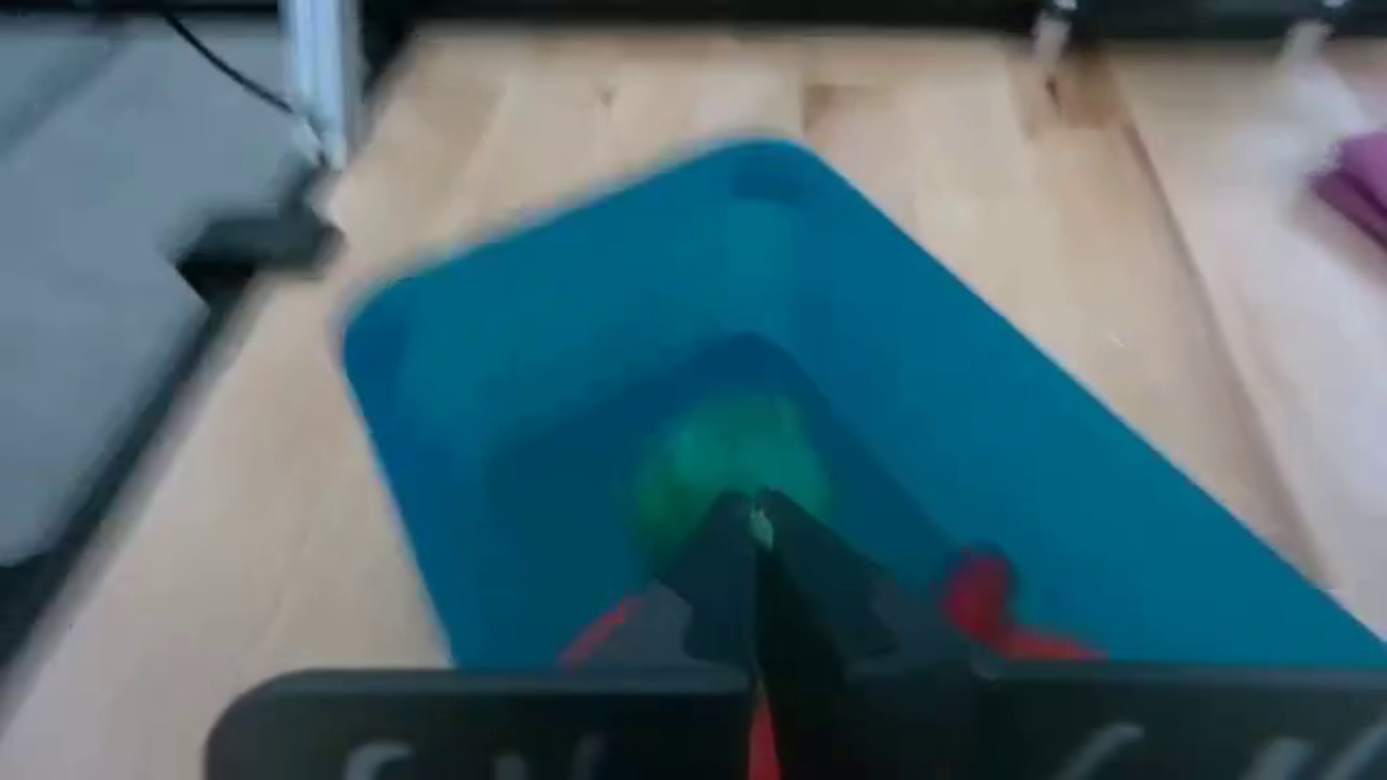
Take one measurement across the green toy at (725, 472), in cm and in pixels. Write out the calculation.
Actual size ≈ 4.4 cm
Endpoints: (639, 499), (810, 446)
Apparent size = √((810 - 639)² + (499 - 446)²) = 179 px
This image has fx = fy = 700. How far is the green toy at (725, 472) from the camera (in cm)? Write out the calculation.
Distance = focal length × actual size / apparent size = 700 × 4.4 / 179 = 17.2 cm
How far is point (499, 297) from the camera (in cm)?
18.7
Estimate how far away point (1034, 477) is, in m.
0.16
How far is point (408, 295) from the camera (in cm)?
17.3
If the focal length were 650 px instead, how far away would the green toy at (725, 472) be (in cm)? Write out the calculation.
Distance = focal length × actual size / apparent size = 650 × 4.4 / 179 = 16.0 cm
